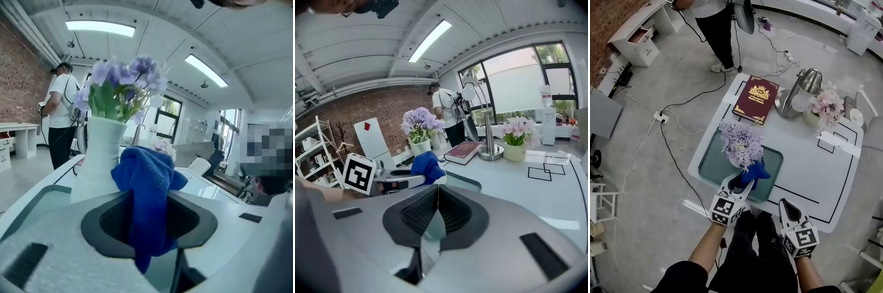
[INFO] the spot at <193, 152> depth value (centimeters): 272
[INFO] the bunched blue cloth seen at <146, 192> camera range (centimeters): 8
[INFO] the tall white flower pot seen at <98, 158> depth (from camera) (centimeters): 12
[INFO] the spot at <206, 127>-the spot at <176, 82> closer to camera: spot at <176, 82>
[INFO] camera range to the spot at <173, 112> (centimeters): 334
